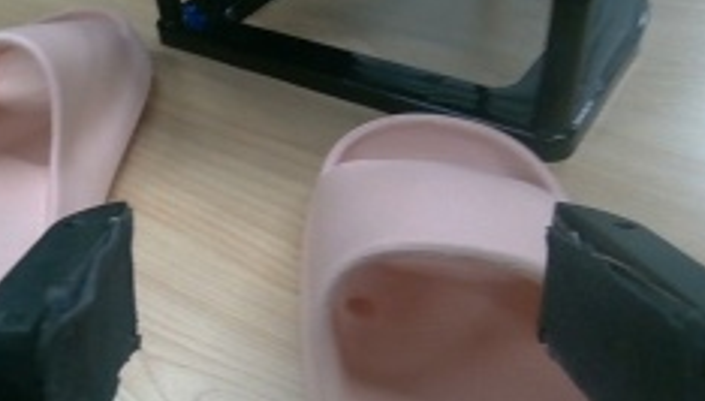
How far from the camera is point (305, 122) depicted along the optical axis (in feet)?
1.14

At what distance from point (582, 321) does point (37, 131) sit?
0.30m

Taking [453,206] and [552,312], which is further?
[453,206]

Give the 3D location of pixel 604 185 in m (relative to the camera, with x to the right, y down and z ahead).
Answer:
(0.109, -0.007, 0.299)

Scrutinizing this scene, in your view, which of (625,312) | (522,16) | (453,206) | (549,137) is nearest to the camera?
(625,312)

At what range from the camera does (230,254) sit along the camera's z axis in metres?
0.28

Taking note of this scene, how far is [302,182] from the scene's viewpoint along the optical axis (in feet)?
1.02

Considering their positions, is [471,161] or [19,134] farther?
[19,134]

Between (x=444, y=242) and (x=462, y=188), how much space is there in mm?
35

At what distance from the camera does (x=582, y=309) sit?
9.5cm

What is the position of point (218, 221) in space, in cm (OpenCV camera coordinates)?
(-6.2, 1.0, 29.5)

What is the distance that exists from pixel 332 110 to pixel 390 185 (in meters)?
0.16

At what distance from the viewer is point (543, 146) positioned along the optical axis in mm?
308

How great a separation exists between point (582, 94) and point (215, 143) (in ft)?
0.60

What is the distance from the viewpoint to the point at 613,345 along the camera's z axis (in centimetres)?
8.8

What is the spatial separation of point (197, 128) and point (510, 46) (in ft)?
0.60

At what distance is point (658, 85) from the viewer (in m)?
0.35

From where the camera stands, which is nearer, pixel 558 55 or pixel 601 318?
pixel 601 318

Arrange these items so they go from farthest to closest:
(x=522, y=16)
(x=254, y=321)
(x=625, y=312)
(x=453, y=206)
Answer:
(x=522, y=16) → (x=254, y=321) → (x=453, y=206) → (x=625, y=312)

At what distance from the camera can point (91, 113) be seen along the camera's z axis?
0.997 ft

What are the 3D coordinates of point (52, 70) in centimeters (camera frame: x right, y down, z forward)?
(-13.0, -5.6, 27.2)

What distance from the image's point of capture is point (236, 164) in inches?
12.78

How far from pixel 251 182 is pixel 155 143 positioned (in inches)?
2.61
